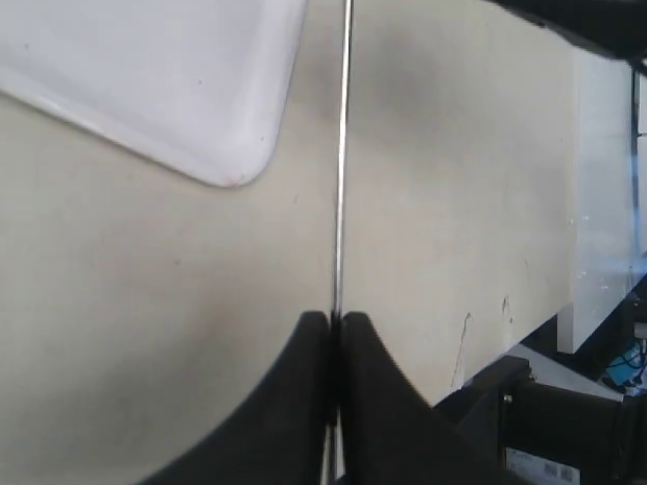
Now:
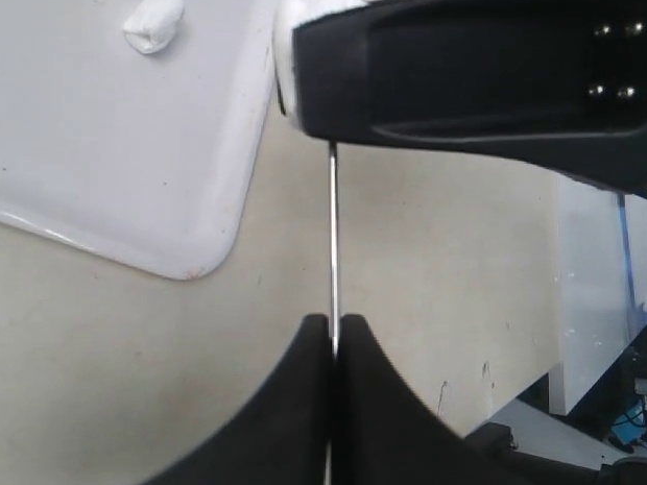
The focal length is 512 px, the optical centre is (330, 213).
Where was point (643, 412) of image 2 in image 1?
[640, 355]
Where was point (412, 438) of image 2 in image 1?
on the gripper
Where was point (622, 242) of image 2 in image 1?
[631, 189]
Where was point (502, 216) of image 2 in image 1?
[527, 152]
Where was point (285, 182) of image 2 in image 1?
[322, 92]
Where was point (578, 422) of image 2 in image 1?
[577, 364]
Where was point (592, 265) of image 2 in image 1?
[603, 210]
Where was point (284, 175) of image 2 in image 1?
[321, 85]
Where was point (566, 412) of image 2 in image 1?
[573, 350]
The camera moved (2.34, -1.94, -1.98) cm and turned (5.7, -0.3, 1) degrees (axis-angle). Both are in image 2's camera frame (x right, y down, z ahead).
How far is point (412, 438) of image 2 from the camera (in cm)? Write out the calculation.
Match in image 1: it moves with the camera, so can't triangulate
Depth by eye ≈ 7.0 cm
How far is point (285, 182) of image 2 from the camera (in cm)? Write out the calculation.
Match in image 1: (322, 92)
Lens distortion: small
With the camera's turn undone = (322, 92) rotated by (-5.7, 0.3, -1) degrees = (323, 145)
Parallax in x = 323 - 285 = 38 px
Pixels from centre = 323 - 330 = -7 px
Depth = (focal length × move right - pixels from centre × move ahead) / parallax = (512 × 2.34 - (-7) × (-1.98)) / 38 = (1198.08 - 13.86) / 38 = 1184.22 / 38 = 31.2 cm
